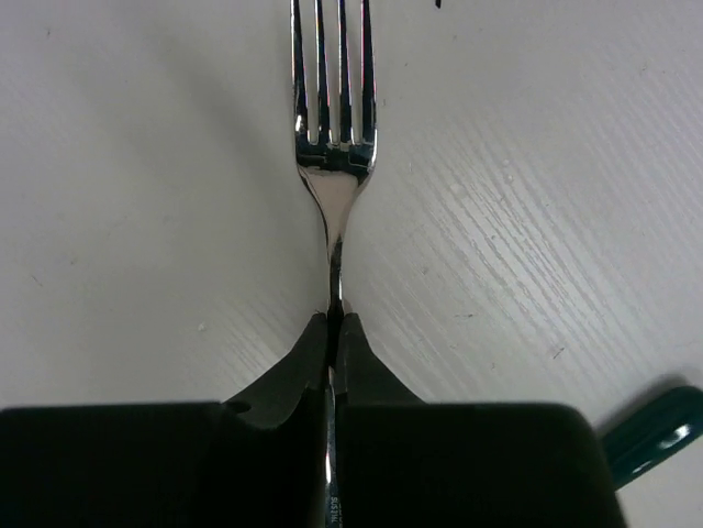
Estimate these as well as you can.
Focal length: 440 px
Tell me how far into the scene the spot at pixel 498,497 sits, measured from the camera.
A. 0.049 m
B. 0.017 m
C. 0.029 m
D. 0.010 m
C. 0.029 m
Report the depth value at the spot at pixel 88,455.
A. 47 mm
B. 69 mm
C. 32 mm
C. 32 mm
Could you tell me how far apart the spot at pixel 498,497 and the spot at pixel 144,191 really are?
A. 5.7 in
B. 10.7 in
A. 5.7 in
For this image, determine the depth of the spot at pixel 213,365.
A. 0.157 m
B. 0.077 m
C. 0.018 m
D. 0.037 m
A. 0.157 m
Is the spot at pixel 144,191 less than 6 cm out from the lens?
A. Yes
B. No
B. No
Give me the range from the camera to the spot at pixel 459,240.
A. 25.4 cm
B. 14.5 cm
B. 14.5 cm
